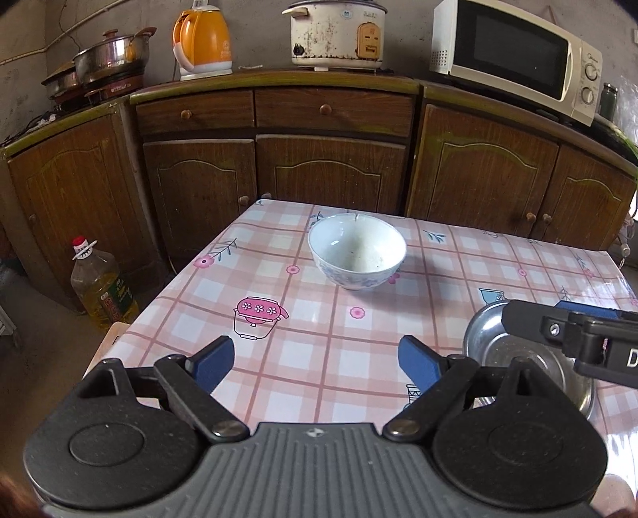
Depth comparison between the cream microwave near (x=514, y=55) and the oil bottle near (x=101, y=285): which is farther?
Seen from the camera, of the cream microwave near (x=514, y=55) and the oil bottle near (x=101, y=285) the further one is the oil bottle.
Depth comparison between the white bowl near (x=357, y=249) and the brown cabinets near (x=199, y=191): which is farther?
Seen from the camera, of the white bowl near (x=357, y=249) and the brown cabinets near (x=199, y=191) the further one is the brown cabinets.
Depth comparison between point (x=258, y=276) and the steel pot near (x=113, y=55): which is farther?
Seen from the camera, of point (x=258, y=276) and the steel pot near (x=113, y=55) the further one is the steel pot near (x=113, y=55).
Depth comparison between the worn white rice cooker near (x=337, y=34) and the table near (x=278, y=358): which is farther?
Seen from the camera, of the worn white rice cooker near (x=337, y=34) and the table near (x=278, y=358) the further one is the worn white rice cooker.
